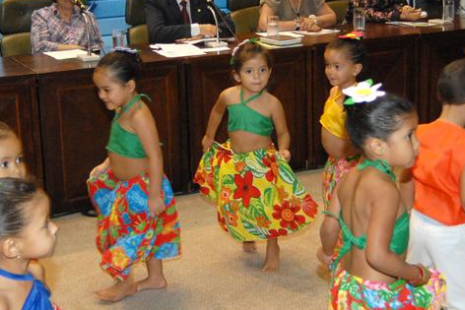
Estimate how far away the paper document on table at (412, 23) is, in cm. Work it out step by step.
Opposite edges: (388, 24), (442, 21)
Actual size ≈ 36.8 cm
Apparent size = √((442 - 388)² + (24 - 21)²) = 54 px
Focal length ≈ 790 px
Depth = focal length × actual size / apparent size = 790 × 36.8 / 54 = 538.4 cm
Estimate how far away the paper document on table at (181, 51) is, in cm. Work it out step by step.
Opposite edges: (153, 50), (205, 51)
Actual size ≈ 29.4 cm
Apparent size = √((205 - 153)² + (51 - 50)²) = 52 px
Depth = focal length × actual size / apparent size = 790 × 29.4 / 52 = 446.7 cm
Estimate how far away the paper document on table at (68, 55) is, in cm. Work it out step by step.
Opposite edges: (47, 56), (88, 52)
Actual size ≈ 23.1 cm
Apparent size = √((88 - 47)² + (56 - 52)²) = 41 px
Depth = focal length × actual size / apparent size = 790 × 23.1 / 41 = 445.1 cm
